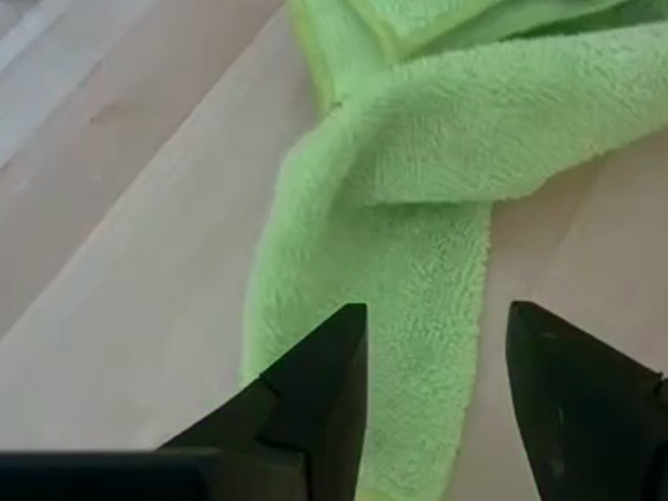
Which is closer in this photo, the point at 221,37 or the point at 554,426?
the point at 554,426

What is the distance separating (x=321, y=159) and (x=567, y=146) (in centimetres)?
7.0

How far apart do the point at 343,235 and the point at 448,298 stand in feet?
0.130

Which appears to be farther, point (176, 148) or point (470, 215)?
point (176, 148)

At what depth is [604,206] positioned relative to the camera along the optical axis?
0.645 feet

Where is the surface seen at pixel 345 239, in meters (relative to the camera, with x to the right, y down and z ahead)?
(0.004, -0.003, 0.183)

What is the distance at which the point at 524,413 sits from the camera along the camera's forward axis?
0.094 metres

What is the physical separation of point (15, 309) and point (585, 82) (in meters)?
0.198

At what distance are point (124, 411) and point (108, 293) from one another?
0.136ft

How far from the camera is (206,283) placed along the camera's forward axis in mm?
208

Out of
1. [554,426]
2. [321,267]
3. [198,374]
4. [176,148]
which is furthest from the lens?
[176,148]

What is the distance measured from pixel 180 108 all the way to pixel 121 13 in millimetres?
57

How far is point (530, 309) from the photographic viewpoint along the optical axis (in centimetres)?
10.0

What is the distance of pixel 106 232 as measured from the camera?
22.0 centimetres

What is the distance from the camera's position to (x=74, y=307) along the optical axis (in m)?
0.212

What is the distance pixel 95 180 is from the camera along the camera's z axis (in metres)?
0.228

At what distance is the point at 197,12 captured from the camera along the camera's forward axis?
249mm

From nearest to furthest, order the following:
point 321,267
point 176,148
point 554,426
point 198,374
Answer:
1. point 554,426
2. point 321,267
3. point 198,374
4. point 176,148

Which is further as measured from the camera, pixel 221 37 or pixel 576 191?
pixel 221 37

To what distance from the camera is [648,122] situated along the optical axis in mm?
165

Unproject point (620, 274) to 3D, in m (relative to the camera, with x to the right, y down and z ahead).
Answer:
(0.093, 0.008, 0.188)

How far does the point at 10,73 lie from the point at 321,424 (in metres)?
0.246

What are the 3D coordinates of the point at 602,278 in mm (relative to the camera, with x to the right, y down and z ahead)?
(87, 9, 189)
